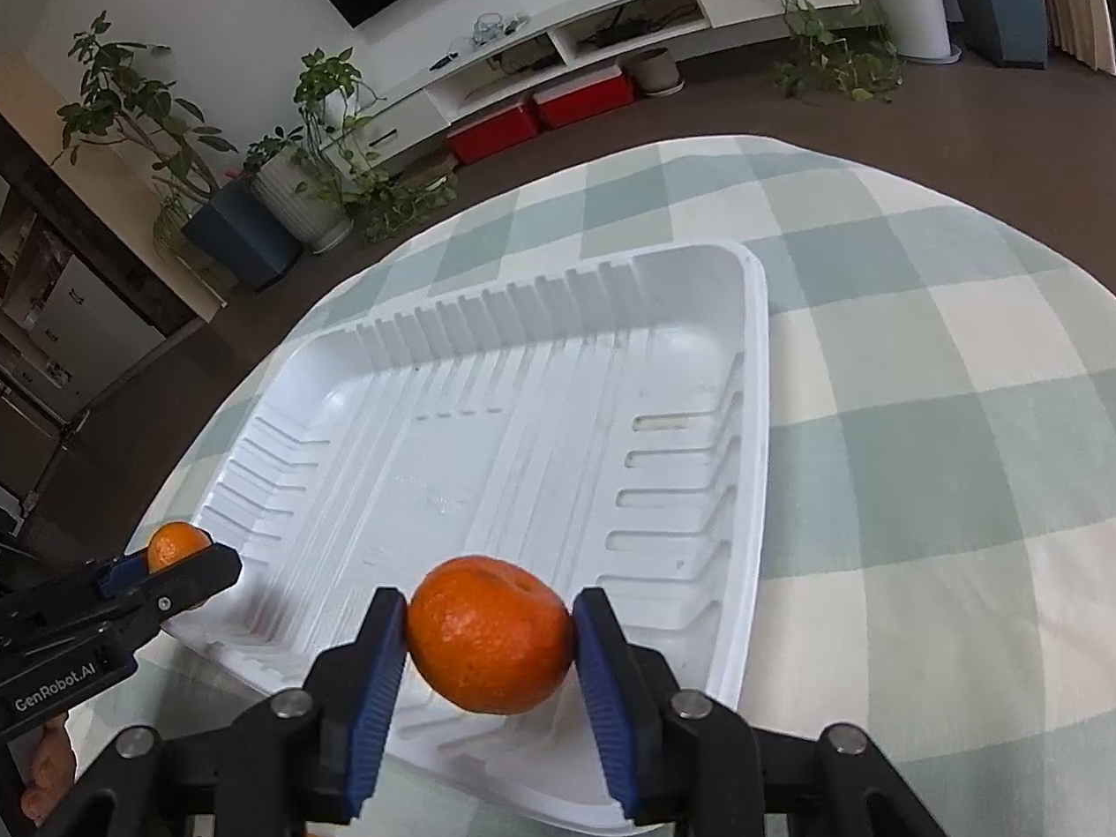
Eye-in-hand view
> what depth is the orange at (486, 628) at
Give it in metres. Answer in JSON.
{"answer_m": 0.098}
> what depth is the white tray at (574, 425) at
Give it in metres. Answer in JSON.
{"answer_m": 0.208}
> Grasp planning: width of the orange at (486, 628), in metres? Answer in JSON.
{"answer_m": 0.035}
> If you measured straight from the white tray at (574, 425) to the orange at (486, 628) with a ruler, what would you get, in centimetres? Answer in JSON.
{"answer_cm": 12.4}
